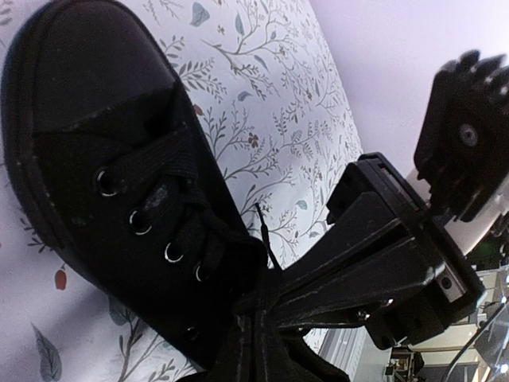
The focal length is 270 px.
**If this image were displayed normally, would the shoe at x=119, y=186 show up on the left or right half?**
left

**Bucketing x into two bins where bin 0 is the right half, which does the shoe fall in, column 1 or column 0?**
column 1

